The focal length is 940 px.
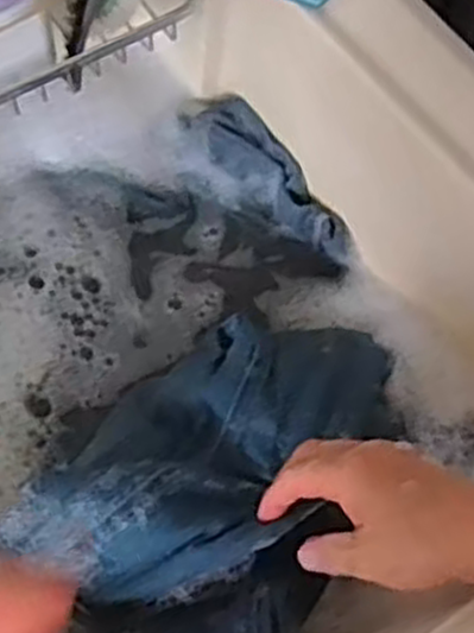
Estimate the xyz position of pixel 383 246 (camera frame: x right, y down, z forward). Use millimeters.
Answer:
(102, -49, 654)

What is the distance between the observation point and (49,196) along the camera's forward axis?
0.70 metres

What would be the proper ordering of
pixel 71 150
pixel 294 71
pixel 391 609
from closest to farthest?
1. pixel 391 609
2. pixel 294 71
3. pixel 71 150

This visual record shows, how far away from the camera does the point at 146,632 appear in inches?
21.82

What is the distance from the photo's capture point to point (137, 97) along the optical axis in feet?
2.41

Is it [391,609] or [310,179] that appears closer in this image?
[391,609]

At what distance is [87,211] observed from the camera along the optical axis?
2.316 ft

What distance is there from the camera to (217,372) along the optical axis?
59.7cm

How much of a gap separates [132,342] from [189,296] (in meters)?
0.06

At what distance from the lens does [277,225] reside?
70.6cm

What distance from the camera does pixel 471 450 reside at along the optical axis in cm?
60.5

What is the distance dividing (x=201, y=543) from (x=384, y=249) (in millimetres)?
247

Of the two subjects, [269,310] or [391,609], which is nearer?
[391,609]

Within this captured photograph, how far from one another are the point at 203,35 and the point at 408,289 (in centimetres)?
24.0

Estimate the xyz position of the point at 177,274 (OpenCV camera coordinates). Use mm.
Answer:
(-44, -30, 688)

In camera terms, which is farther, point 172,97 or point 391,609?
point 172,97

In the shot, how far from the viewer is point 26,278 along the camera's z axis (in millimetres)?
675

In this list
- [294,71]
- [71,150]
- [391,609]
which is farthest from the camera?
[71,150]

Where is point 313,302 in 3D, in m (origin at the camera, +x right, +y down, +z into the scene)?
(0.055, -0.010, 0.675)

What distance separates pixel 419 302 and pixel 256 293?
0.12 m

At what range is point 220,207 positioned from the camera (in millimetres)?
713

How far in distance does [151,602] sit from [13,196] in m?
0.32

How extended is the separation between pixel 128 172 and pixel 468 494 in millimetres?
388
